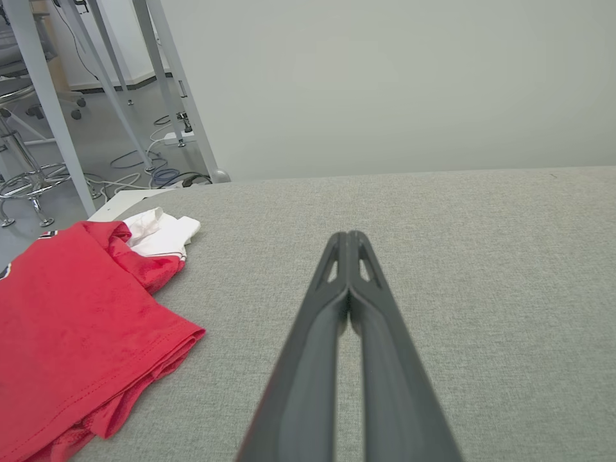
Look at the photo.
<question>Depth reading at the point at pixel (68,327)?</question>
<answer>24.8 cm</answer>
<question>From where this photo was taken, how far away is the surface at (543,367)?</question>
<answer>20.2 cm</answer>
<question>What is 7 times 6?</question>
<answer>42</answer>
<question>the depth at the surface at (167,294)?</question>
<answer>31.4 cm</answer>
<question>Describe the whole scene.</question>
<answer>A piece of red fabric lies on the left of a grey, textured surface, with some white fabric next to it. A plain pale panel stands behind the surface, and the gripper's dark fingers point forward from the bottom of the view. In the background at the upper left are metal poles, cables and the wheeled base of a chair.</answer>
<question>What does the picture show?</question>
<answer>A gripper is held over a grey surface with red and white fabric lying on its left side.</answer>
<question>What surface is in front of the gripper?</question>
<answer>A grey, fabric-like surface</answer>
